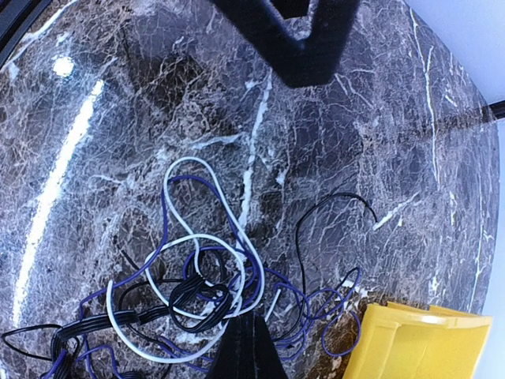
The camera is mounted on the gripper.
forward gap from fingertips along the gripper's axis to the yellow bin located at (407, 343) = 7.2 cm.
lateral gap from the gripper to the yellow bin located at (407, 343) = Right 17.9 cm.
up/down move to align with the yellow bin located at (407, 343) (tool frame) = Down 16.4 cm.
